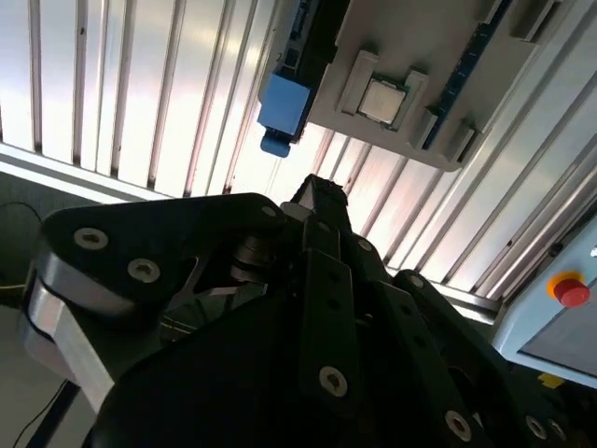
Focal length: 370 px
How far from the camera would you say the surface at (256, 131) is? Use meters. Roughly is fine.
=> 0.36 m
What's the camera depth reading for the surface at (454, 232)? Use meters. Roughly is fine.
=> 0.41 m
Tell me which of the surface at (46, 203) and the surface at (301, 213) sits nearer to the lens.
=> the surface at (301, 213)
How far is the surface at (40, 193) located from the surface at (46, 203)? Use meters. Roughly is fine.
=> 0.04 m
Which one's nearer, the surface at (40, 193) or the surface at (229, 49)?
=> the surface at (229, 49)
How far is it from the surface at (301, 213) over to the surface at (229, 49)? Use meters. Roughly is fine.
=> 0.25 m
